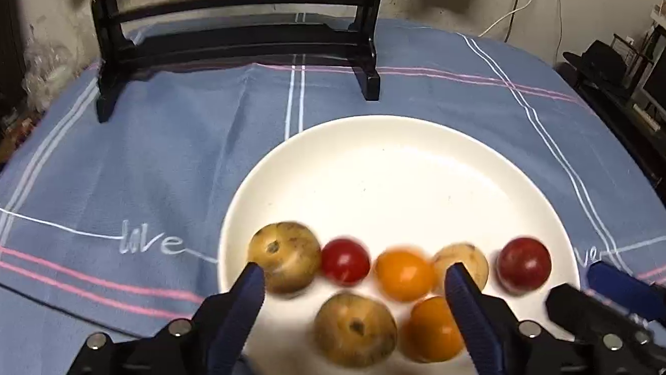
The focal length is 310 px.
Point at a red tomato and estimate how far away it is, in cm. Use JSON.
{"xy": [346, 262], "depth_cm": 17.5}
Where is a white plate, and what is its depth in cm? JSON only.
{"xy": [383, 180], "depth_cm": 25.7}
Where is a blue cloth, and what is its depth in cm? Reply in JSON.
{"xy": [101, 221], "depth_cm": 19.3}
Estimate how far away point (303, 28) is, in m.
0.348
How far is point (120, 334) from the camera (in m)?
0.143
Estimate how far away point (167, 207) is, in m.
0.206
